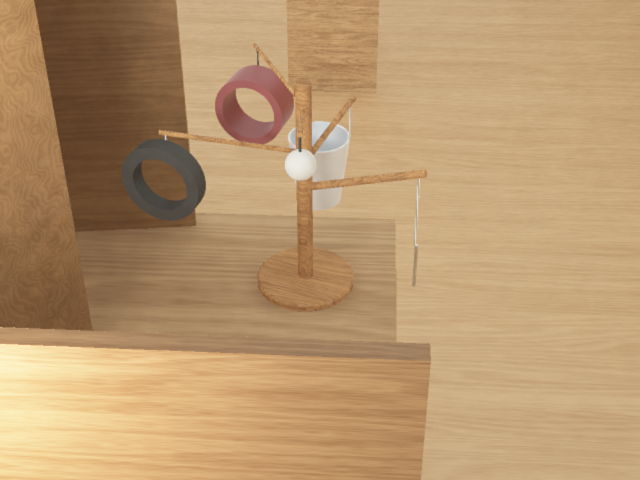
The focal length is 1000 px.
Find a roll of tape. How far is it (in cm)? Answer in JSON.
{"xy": [179, 163], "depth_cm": 125.3}
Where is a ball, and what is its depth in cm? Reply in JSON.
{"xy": [300, 164], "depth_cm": 123.3}
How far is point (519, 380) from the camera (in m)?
2.353
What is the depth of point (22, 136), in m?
1.113
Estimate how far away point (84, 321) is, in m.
1.301
